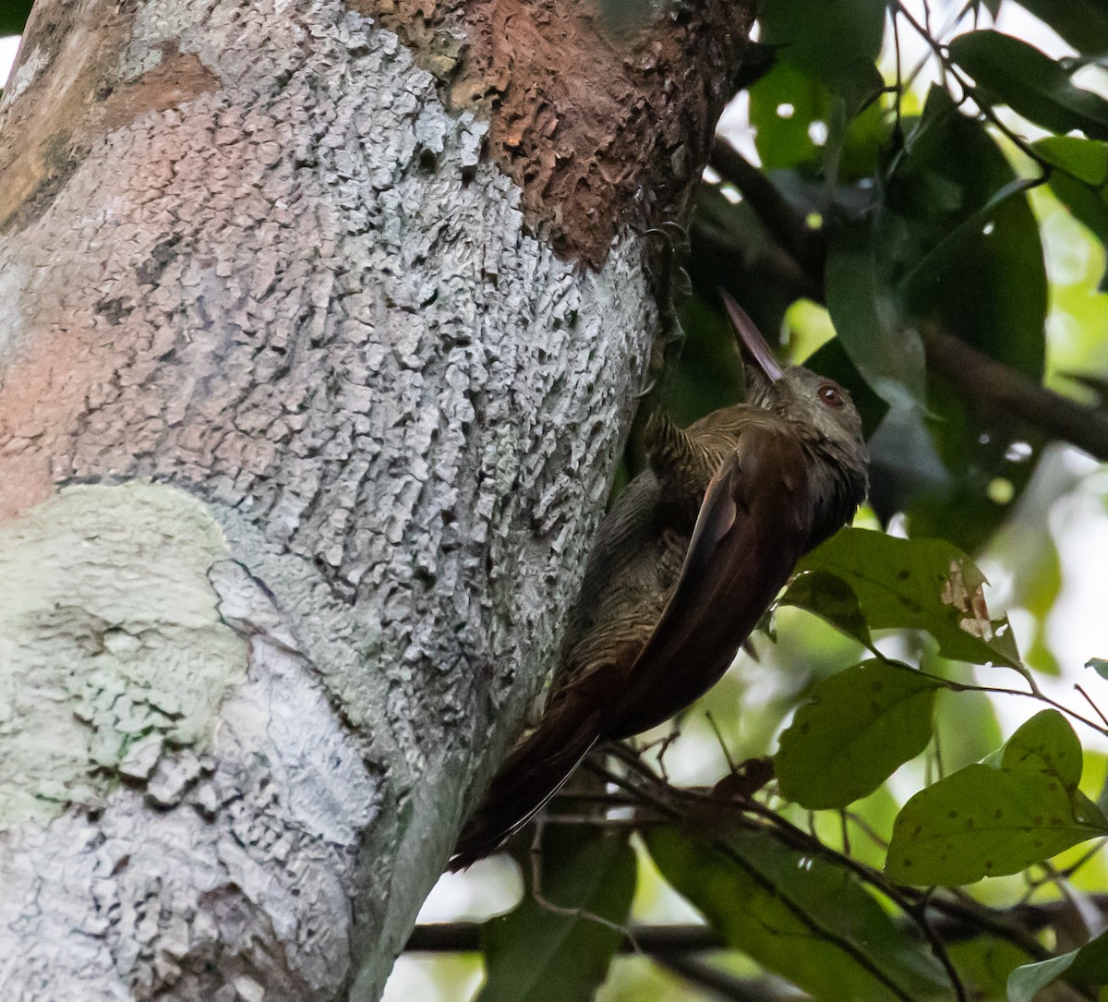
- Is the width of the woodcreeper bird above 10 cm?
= No
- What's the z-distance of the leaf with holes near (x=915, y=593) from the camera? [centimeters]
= 76.0
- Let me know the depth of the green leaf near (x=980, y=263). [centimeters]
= 92.2
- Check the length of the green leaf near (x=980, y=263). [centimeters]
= 16.7
